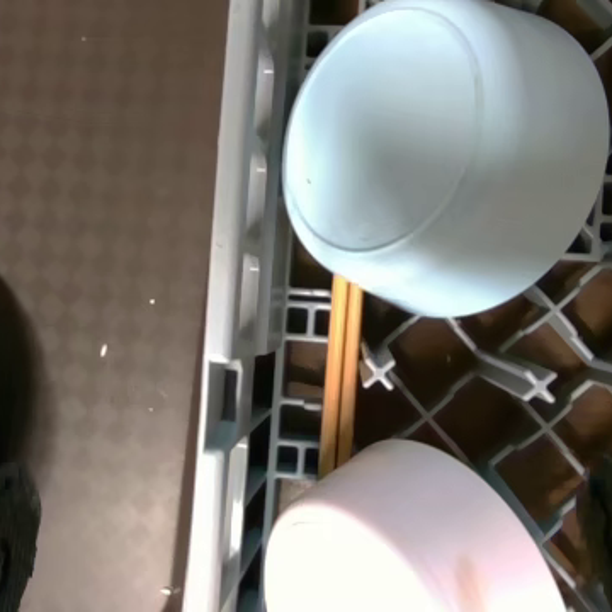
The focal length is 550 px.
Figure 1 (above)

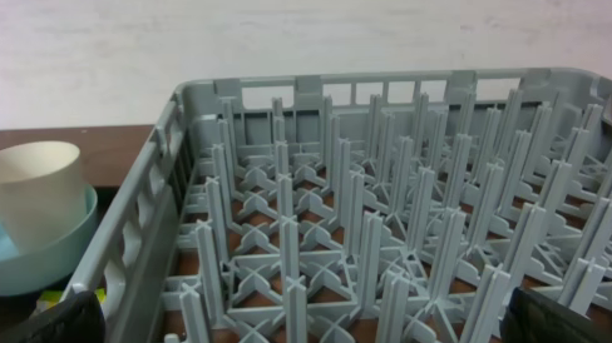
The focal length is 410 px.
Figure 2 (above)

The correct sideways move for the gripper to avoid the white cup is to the right.
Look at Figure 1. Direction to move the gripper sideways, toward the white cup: right.
